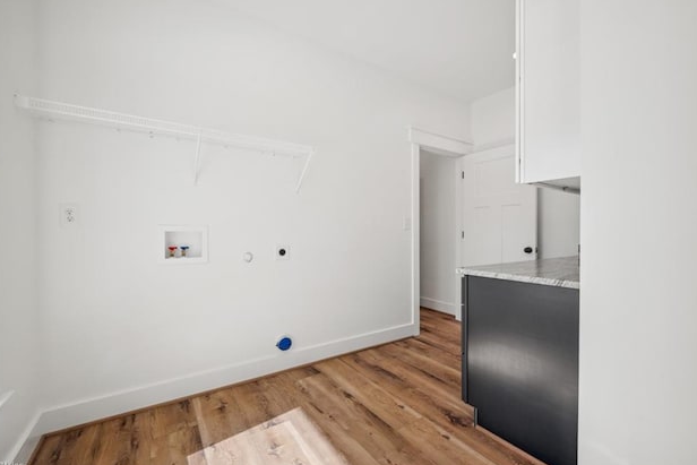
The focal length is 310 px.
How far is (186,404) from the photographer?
6.11ft

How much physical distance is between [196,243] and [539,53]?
2134mm

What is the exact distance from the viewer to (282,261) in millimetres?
2301

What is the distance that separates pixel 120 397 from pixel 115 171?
127cm

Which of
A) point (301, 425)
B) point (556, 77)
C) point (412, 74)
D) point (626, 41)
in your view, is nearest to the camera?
point (626, 41)

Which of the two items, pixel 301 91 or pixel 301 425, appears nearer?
pixel 301 425

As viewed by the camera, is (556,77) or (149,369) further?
(149,369)

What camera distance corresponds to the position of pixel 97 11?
66.5 inches

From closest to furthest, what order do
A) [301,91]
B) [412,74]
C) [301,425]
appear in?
[301,425] → [301,91] → [412,74]

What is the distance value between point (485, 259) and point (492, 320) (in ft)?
6.76

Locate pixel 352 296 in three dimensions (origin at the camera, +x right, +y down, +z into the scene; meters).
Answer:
(0.03, 0.55, 2.67)

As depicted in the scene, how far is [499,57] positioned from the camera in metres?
2.66

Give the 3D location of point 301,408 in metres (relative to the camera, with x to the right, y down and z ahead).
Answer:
(-0.27, 1.03, 1.81)

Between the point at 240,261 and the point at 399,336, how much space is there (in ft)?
5.54

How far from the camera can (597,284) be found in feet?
3.30

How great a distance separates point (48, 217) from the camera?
1.56 m

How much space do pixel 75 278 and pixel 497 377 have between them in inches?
87.5

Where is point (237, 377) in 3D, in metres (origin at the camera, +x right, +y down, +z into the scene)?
(-0.76, 0.98, 2.11)

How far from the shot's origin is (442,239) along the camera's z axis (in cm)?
401

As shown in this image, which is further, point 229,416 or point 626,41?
point 229,416

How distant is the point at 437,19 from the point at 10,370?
3082 mm

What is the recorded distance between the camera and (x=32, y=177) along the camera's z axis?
1506 millimetres

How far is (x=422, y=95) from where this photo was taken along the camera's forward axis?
10.2 ft
